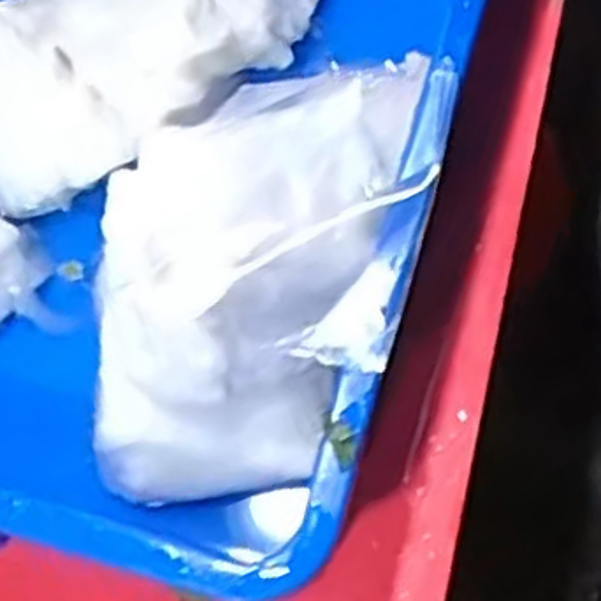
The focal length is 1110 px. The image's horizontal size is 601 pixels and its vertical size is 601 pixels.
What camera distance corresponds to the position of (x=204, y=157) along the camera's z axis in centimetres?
53.2

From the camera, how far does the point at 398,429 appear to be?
0.590 metres

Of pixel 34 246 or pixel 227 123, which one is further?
pixel 34 246

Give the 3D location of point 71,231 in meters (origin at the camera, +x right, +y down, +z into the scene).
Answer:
(-0.129, -0.040, 0.634)

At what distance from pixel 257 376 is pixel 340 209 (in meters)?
0.094

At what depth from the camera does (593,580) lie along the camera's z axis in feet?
4.232

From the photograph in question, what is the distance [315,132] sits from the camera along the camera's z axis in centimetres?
52.9

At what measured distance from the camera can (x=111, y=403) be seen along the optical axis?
55.6 centimetres

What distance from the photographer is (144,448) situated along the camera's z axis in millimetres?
553

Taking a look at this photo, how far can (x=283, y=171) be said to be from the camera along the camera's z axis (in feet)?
1.684

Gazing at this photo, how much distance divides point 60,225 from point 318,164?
0.189 meters

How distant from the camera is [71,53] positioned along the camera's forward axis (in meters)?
0.608

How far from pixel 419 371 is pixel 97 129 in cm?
21.9

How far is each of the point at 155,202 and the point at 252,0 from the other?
146mm

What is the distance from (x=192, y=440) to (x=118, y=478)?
41 millimetres

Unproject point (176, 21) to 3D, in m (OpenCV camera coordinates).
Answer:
(-0.066, -0.149, 0.591)

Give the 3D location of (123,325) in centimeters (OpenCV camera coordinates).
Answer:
(-8.6, 1.2, 55.3)

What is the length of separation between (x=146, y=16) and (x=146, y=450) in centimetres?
22.8

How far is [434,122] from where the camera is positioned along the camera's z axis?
505 mm
